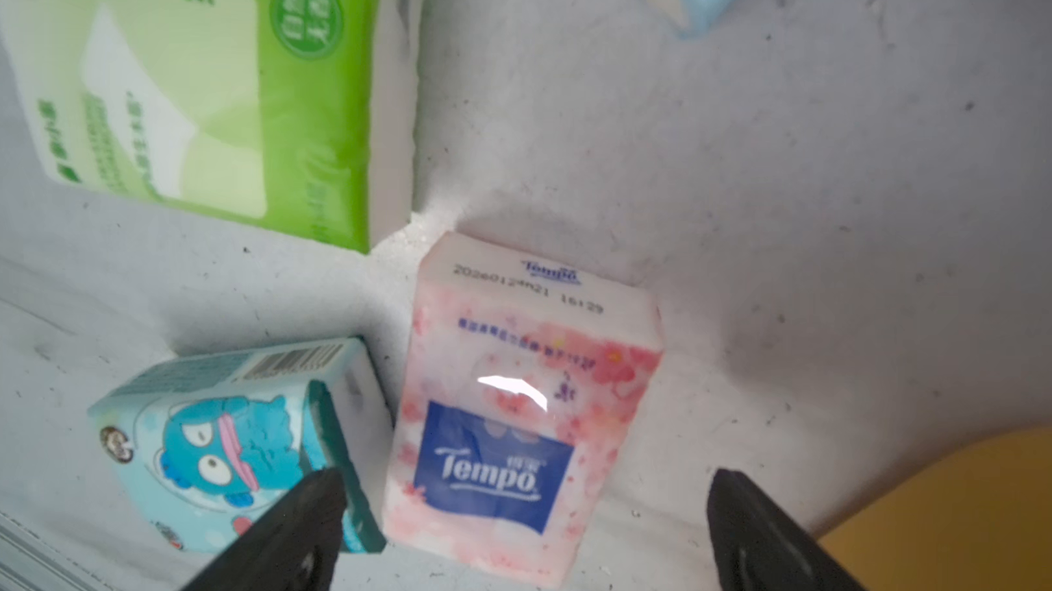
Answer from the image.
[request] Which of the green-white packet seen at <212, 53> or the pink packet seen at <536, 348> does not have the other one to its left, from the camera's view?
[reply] The green-white packet
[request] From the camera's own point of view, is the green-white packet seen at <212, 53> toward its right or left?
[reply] Left
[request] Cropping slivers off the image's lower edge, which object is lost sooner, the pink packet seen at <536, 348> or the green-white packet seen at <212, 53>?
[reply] The pink packet
